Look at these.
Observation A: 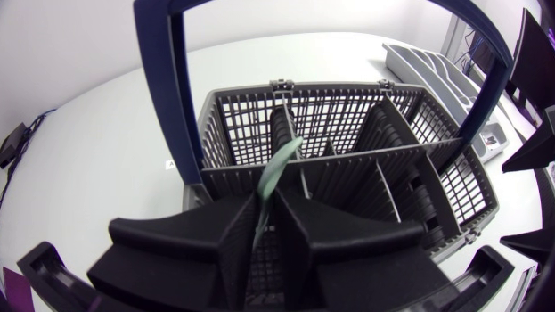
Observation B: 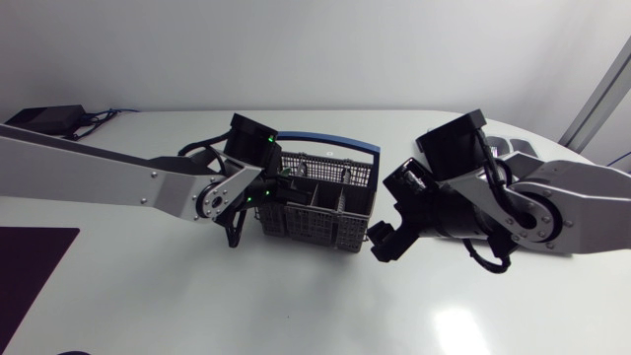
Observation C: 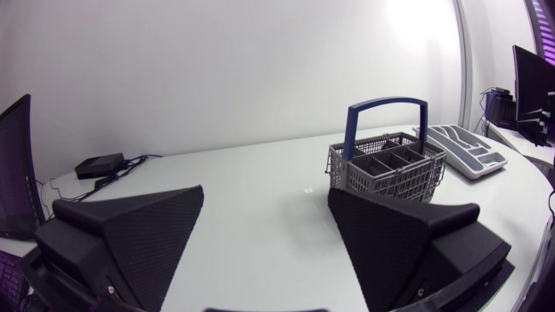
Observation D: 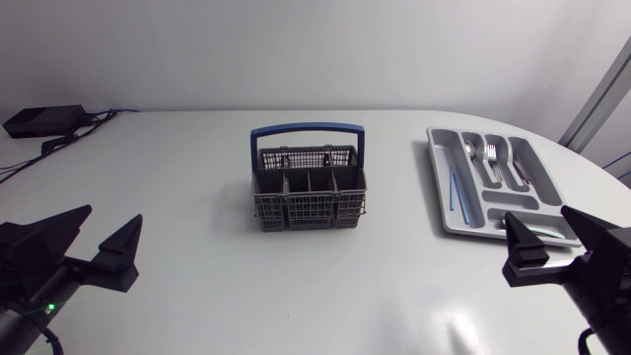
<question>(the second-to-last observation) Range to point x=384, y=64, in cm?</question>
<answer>77.2 centimeters</answer>
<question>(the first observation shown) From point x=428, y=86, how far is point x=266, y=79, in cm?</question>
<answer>32.6 centimeters</answer>
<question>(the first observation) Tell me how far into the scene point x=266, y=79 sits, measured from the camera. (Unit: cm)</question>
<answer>36.3 centimeters</answer>
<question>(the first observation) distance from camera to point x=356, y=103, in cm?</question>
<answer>17.9 centimeters</answer>
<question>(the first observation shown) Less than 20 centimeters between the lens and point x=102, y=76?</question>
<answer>nope</answer>
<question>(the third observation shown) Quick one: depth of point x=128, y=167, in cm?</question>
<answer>64.0 centimeters</answer>
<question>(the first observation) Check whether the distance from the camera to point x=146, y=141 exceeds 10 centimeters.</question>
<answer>yep</answer>
